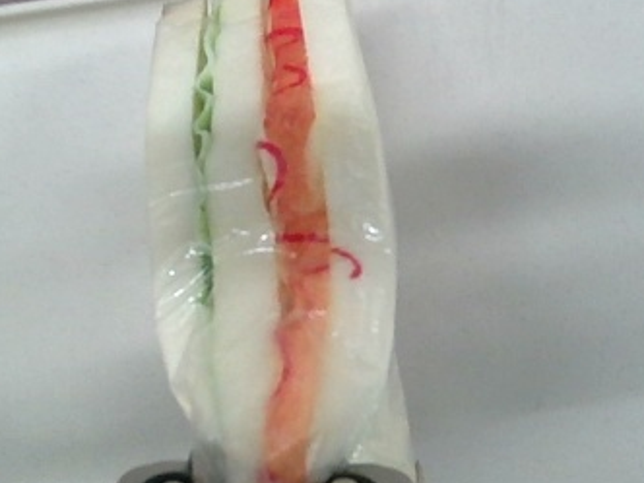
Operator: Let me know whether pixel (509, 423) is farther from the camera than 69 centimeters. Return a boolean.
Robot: false
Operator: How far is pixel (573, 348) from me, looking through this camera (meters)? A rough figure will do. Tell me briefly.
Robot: The z-distance from the camera to pixel (573, 348) is 0.29 meters.
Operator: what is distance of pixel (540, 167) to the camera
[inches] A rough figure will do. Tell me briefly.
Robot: Looking through the camera, pixel (540, 167) is about 11 inches away.
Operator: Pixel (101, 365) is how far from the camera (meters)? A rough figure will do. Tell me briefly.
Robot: Seen from the camera, pixel (101, 365) lies at a depth of 0.28 meters.
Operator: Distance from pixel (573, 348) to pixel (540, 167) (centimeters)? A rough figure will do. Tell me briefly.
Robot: Between pixel (540, 167) and pixel (573, 348), the distance is 7 centimeters.
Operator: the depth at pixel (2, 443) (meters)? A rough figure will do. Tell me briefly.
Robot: The depth of pixel (2, 443) is 0.28 meters.
